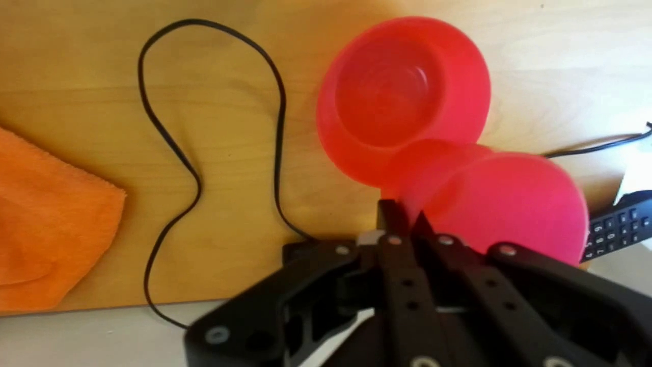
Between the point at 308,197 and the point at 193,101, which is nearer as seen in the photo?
the point at 193,101

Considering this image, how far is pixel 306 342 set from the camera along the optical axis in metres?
0.105

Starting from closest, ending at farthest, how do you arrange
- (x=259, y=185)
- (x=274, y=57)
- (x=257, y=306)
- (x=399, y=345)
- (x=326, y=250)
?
1. (x=399, y=345)
2. (x=257, y=306)
3. (x=326, y=250)
4. (x=274, y=57)
5. (x=259, y=185)

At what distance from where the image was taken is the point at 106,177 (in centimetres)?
31.3

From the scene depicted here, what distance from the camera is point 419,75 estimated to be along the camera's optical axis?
292 mm

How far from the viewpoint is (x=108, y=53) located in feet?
0.879

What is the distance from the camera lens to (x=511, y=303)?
0.089 meters

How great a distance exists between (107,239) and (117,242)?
0.109 ft

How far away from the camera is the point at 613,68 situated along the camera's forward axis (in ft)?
0.993

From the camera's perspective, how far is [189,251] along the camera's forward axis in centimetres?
35.7

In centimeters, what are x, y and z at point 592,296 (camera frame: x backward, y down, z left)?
(-9.9, 3.0, -7.0)

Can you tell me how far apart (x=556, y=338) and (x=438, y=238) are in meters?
0.056

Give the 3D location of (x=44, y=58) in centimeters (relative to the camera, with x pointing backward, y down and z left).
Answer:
(-26.6, -9.0, 20.1)

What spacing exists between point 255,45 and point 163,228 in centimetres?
18.6

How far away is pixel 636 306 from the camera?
95 millimetres

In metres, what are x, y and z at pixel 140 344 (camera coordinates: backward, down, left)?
(-0.380, 0.162, 0.190)

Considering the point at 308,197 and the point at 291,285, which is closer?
the point at 291,285

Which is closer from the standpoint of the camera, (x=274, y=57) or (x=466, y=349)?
(x=466, y=349)

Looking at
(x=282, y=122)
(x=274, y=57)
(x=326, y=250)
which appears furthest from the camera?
(x=282, y=122)

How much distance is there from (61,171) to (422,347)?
1.023 feet

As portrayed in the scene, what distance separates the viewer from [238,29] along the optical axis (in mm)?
267

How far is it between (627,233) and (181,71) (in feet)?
1.393

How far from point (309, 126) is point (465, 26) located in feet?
0.459
